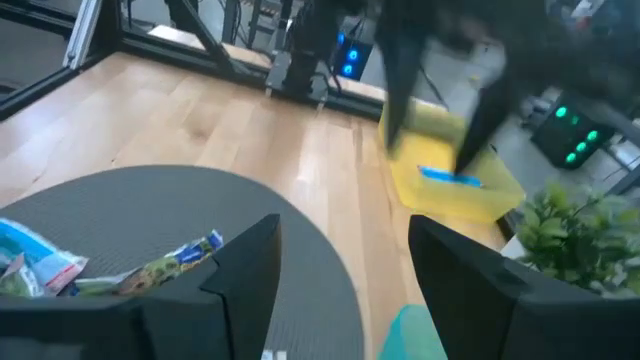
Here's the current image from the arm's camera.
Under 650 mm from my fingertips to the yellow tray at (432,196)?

yes

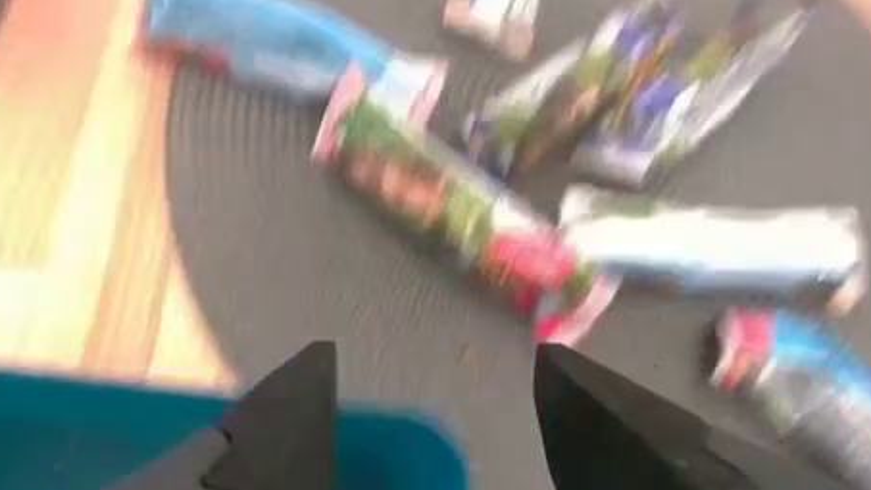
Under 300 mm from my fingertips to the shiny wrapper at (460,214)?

yes

